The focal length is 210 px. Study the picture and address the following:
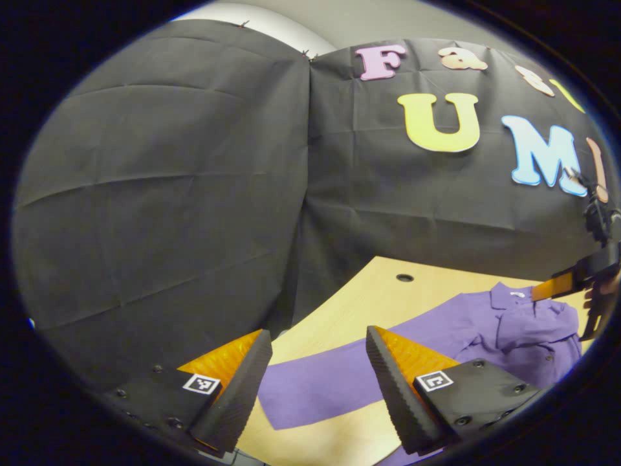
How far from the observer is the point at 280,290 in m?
1.11

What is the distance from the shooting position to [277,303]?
111.1 centimetres

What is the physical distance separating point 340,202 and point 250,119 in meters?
0.66

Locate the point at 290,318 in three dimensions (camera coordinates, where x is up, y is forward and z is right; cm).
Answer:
(-61.8, 122.2, -13.0)

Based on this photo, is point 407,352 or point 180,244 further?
point 180,244

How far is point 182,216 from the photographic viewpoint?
66.8cm

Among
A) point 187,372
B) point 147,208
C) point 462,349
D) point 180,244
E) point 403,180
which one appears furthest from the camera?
point 403,180

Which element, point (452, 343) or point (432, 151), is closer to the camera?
point (452, 343)

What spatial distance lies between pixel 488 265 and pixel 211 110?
1.36 meters

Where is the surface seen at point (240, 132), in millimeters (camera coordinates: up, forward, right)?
(519, 801, -321)

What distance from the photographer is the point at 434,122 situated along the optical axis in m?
0.66

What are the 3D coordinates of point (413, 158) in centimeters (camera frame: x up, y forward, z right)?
(36.7, 75.5, 43.4)

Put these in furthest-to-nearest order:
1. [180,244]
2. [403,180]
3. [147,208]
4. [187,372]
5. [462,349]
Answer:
[403,180], [180,244], [147,208], [462,349], [187,372]

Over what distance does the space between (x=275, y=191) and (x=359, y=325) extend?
826 millimetres

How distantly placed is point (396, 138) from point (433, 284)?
0.71 metres

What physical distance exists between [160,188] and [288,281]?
0.87 metres

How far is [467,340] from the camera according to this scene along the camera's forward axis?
26.7cm

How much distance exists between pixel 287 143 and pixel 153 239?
0.85 m

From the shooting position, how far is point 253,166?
0.89 meters

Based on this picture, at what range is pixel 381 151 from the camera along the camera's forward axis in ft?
2.76

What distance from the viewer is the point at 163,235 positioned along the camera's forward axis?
2.020 ft

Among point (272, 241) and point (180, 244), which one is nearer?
point (180, 244)

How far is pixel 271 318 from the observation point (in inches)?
42.11
